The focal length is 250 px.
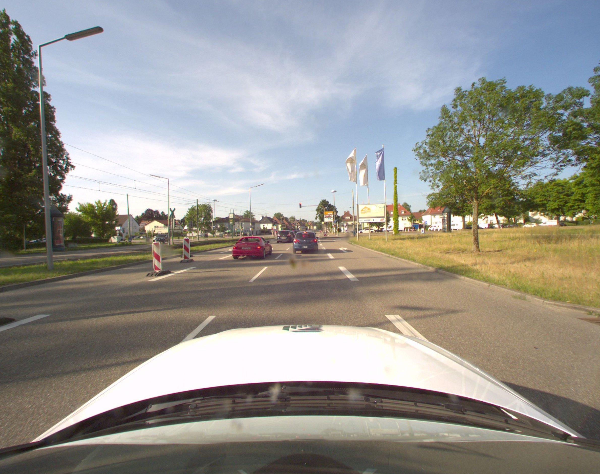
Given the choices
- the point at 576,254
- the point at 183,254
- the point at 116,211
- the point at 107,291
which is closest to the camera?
the point at 107,291

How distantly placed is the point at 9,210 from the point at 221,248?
28.4 m

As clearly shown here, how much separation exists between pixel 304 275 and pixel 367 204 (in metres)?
22.5

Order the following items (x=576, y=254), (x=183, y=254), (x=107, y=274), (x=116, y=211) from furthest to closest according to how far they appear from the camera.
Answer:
1. (x=116, y=211)
2. (x=183, y=254)
3. (x=576, y=254)
4. (x=107, y=274)

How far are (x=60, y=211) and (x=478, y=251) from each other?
165ft

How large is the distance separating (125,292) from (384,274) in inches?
302

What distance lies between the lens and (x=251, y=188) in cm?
3895

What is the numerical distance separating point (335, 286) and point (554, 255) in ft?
37.3

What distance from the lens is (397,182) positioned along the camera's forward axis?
4206 cm

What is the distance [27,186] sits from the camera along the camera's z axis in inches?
1255

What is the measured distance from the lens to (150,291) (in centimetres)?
647

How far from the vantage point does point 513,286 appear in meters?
5.98

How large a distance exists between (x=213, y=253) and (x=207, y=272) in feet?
28.1

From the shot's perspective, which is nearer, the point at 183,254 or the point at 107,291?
the point at 107,291

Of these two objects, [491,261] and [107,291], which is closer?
[107,291]

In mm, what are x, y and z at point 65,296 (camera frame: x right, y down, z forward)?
(-5702, 1428, 6003)

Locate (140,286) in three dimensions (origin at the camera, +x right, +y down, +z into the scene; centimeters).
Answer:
(-452, 139, 698)

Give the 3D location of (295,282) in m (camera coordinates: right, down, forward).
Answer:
(-0.12, 1.32, 7.25)

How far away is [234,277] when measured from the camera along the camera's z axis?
8.22 metres

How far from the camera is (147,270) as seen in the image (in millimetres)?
10023

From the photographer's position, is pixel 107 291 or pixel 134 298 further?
pixel 107 291

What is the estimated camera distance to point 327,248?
20722 mm

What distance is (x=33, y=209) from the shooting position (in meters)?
31.5
